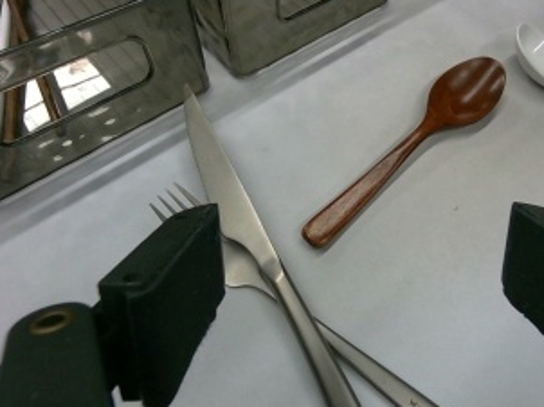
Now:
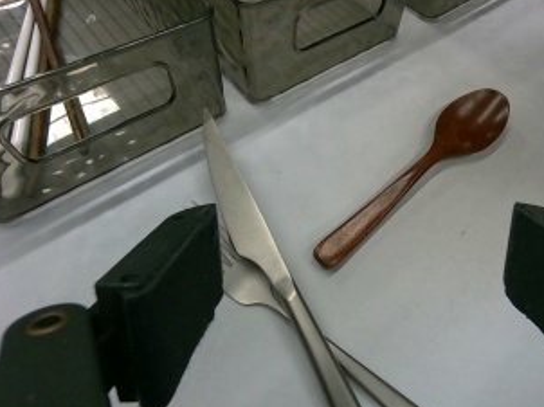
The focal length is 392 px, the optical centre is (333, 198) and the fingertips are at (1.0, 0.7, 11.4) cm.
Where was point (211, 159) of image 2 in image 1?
[194, 138]
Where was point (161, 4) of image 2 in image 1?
out of view
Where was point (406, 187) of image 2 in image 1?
[397, 162]
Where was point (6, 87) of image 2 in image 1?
out of view
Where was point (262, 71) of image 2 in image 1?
[245, 43]
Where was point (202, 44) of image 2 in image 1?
[179, 14]
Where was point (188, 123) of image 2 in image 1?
[170, 100]
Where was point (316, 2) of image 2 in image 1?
out of view
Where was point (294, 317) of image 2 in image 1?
[283, 299]
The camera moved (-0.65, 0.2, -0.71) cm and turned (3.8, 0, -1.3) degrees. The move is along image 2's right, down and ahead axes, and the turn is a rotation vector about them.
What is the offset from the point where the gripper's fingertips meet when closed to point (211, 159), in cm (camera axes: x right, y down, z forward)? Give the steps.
Match in image 1: (194, 138)
Lens distortion: small
Without the rotation = (194, 138) rotated by (-3.8, 0, 1.3) degrees = (196, 161)
Parallax in x = 196 - 211 = -15 px
Pixels from centre = 196 - 333 = -137 px
Depth = (focal length × move right - pixels from centre × move ahead) / parallax = (392 × (-0.65) - (-137) × (-0.71)) / (-15) = (-254.8 - 97.27) / (-15) = -352.07 / (-15) = 23.5 cm
Right of the camera = (x - centre x) × depth / focal length = (211 - 333) × 23.5 / 392 = -7.3 cm
Down from the camera = (y - centre y) × depth / focal length = (159 - 198) × 23.5 / 392 = -2.3 cm
From the fingertips = (right, down, depth) - fingertips = (-7.3, -2.3, 23.5) - (1.0, 0.7, 11.4) = (-8.3, -3.0, 12.1) cm
Between the fingers? no
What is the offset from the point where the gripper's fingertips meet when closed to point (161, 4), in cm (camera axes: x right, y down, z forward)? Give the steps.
Match in image 1: out of view, so can't triangulate
Estimated depth ≈ 27.2 cm
Right of the camera ≈ -12.0 cm
Down from the camera ≈ -13.6 cm
From the fingertips = (right, down, depth) - fingertips = (-12.0, -13.6, 27.2) - (1.0, 0.7, 11.4) = (-13.0, -14.3, 15.8) cm
Between the fingers? no
